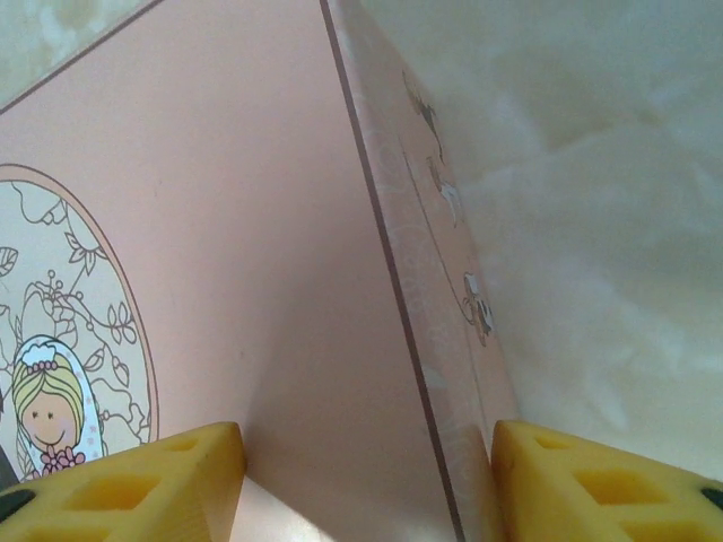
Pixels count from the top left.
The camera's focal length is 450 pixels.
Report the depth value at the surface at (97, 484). approximately 68mm
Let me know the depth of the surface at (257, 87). approximately 91mm
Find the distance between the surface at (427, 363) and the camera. approximately 79mm
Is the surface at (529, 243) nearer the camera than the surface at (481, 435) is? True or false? false
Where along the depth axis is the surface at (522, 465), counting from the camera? approximately 76mm
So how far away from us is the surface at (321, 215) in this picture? approximately 86mm
